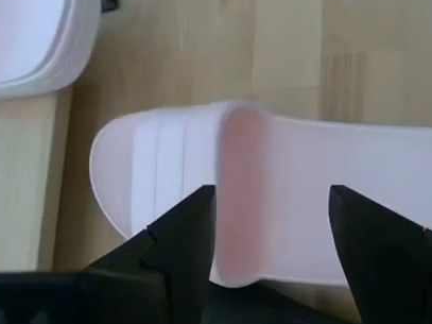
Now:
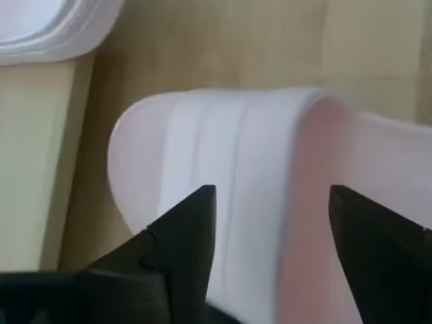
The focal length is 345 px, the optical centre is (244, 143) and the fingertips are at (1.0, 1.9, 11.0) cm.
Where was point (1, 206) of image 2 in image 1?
out of view
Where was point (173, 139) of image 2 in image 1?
[138, 148]
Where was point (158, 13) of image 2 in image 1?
[123, 47]
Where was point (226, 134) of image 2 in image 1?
[175, 141]
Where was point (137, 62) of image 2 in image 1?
[108, 87]
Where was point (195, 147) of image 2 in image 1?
[154, 153]
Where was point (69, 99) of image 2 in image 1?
[54, 124]
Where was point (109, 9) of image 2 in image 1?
[84, 49]
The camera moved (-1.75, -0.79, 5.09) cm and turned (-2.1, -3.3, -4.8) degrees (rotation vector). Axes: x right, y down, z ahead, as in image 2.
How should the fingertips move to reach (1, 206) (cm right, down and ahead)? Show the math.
Match in image 1: out of view, so can't triangulate
Estimated depth ≈ 21.2 cm
Right of the camera ≈ -15.1 cm
Down from the camera ≈ 3.9 cm
Offset = (right, down, depth) - fingertips = (-15.1, 3.9, 21.2) - (1.0, 1.9, 11.0) = (-16.1, 2.0, 10.2) cm
Between the fingers? no
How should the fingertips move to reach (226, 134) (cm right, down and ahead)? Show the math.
Match in image 1: (175, 141)
Lens distortion: small
Corrected for the turn = (175, 141) rotated by (2.1, 3.3, 4.8) degrees = (196, 124)
Disparity in x = 196 - 226 = -30 px
Pixels from centre = 196 - 244 = -48 px
Depth = (focal length × move right - pixels from centre × move ahead) / disparity = (345 × (-1.75) - (-48) × 5.09) / (-30) = (-603.75 - (-244.32)) / (-30) = -359.43 / (-30) = 12.0 cm
Right of the camera = (x - centre x) × depth / focal length = (226 - 244) × 12.0 / 345 = -0.6 cm
Down from the camera = (y - centre y) × depth / focal length = (134 - 143) × 12.0 / 345 = -0.3 cm
Offset = (right, down, depth) - fingertips = (-0.6, -0.3, 12.0) - (1.0, 1.9, 11.0) = (-1.6, -2.2, 1.0) cm
Between the fingers? no
